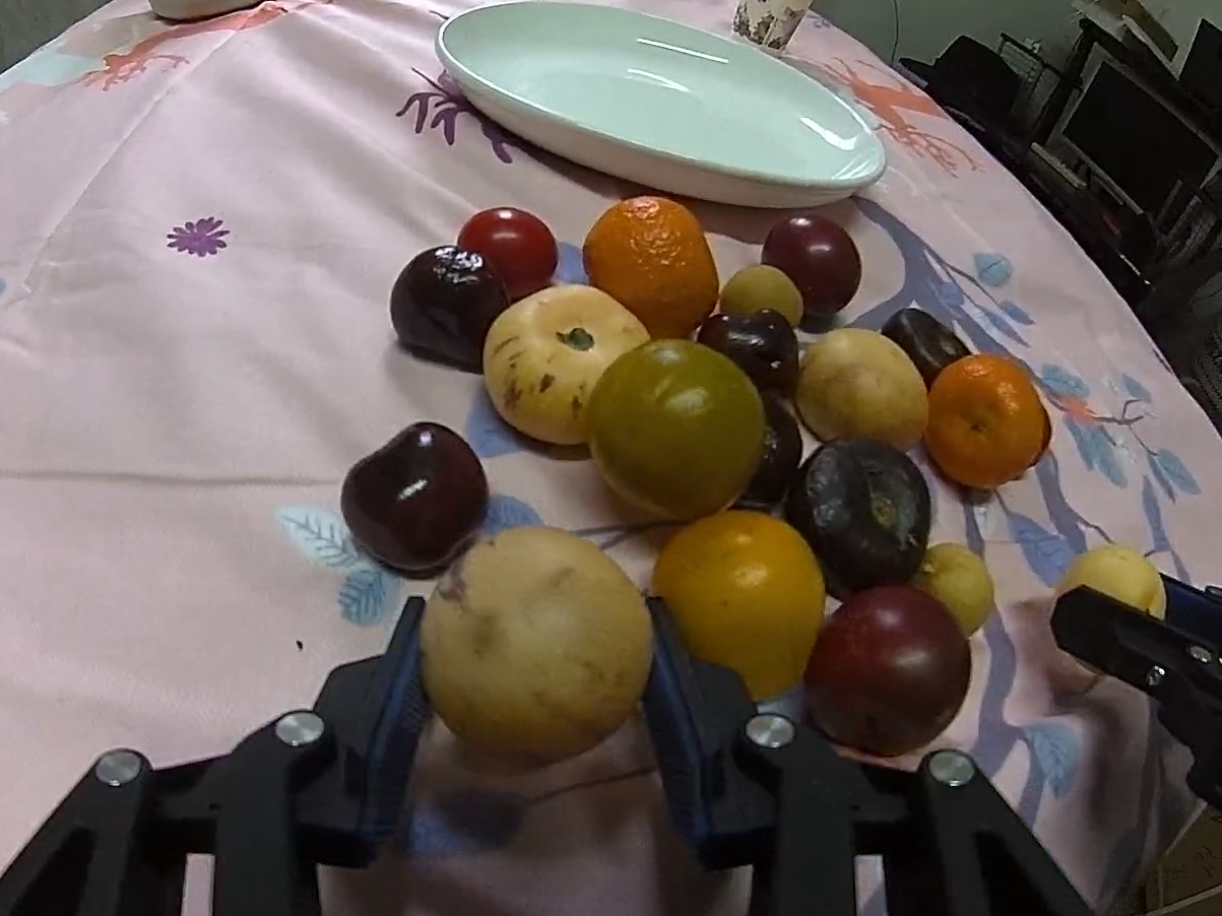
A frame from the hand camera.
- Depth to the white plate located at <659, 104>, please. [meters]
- Maybe 0.318 m.
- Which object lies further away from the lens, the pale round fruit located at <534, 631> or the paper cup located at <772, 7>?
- It's the paper cup.
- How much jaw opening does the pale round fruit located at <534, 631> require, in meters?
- The pale round fruit located at <534, 631>: about 0.038 m.
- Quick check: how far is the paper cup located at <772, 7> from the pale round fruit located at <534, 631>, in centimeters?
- Approximately 58.1 cm.
